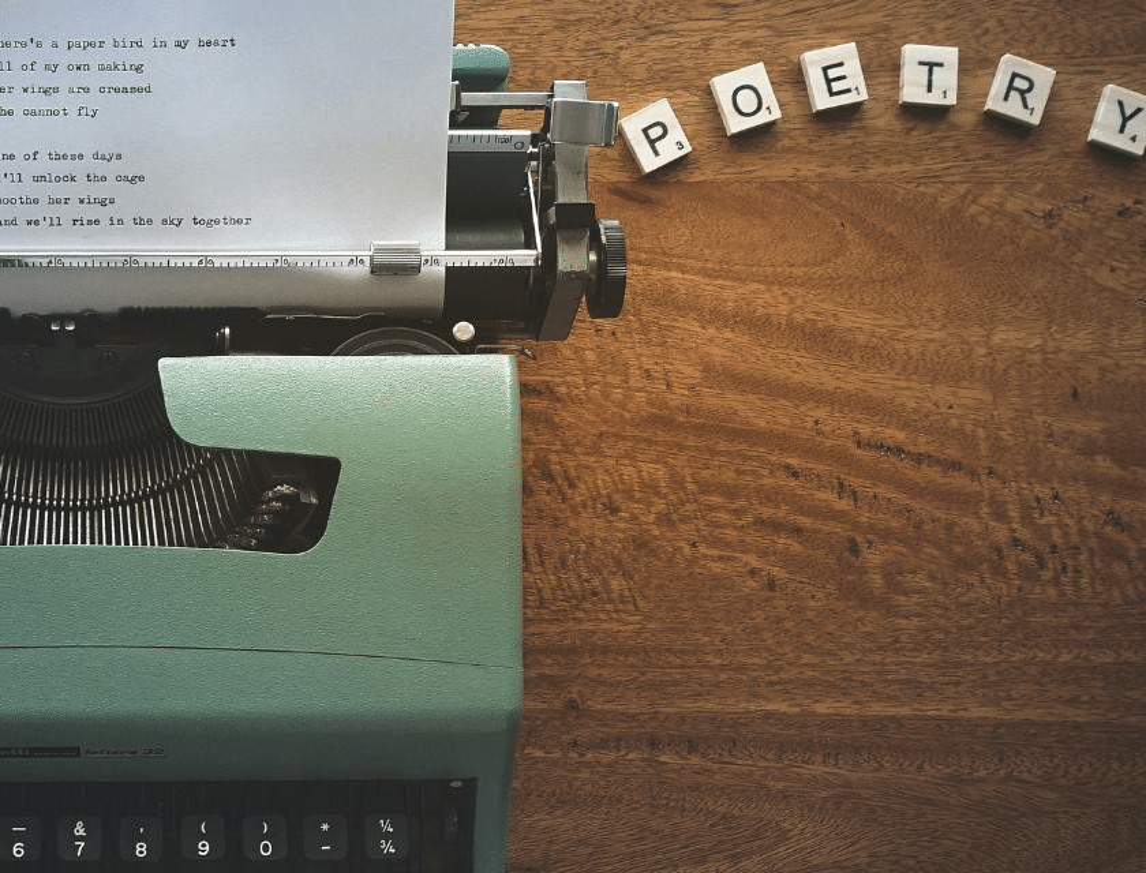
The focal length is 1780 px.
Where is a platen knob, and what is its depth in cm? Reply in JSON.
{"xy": [609, 272], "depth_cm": 48.9}
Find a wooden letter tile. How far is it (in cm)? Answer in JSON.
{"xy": [745, 98], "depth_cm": 59.4}
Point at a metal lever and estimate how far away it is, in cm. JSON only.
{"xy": [561, 113], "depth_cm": 48.4}
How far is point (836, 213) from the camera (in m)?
0.606
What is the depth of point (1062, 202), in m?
0.611
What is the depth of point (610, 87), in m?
0.592
